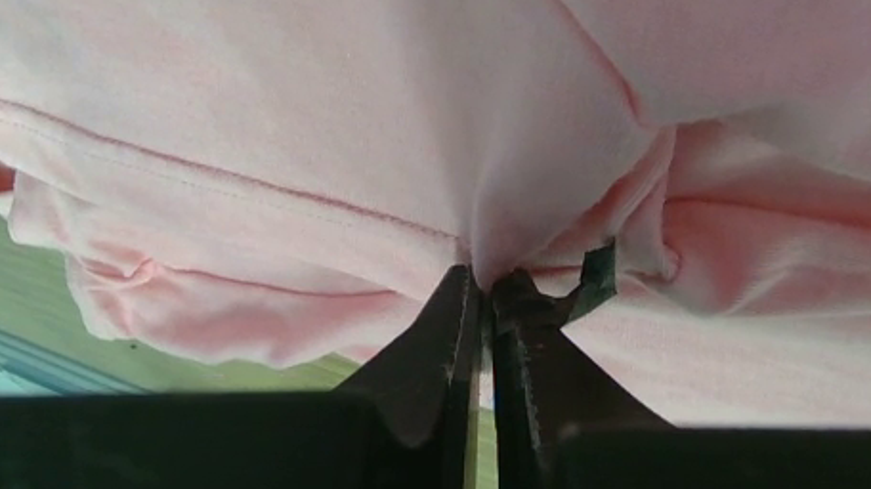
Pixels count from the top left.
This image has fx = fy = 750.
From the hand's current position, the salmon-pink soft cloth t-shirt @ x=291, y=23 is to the left.
